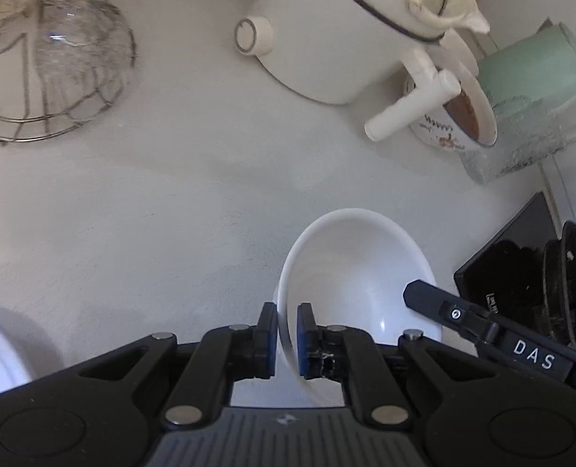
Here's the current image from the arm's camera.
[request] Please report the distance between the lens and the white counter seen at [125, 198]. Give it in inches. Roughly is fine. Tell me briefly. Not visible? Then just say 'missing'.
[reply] Roughly 9 inches.
